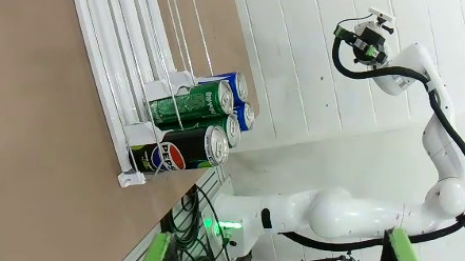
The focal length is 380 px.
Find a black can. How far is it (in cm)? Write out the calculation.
Position in the image: (199, 147)
Edges: (130, 157), (228, 144)
Apparent size = √((228 - 130)² + (157 - 144)²) = 99 px
Real size ≈ 13.9 cm
Depth = focal length × real size / apparent size = 380 × 13.9 / 99 = 53.4 cm
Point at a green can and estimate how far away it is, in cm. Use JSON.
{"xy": [207, 100], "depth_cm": 54.3}
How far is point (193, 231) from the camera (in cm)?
96.5
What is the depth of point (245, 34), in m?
2.094
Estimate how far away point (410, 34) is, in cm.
176.1
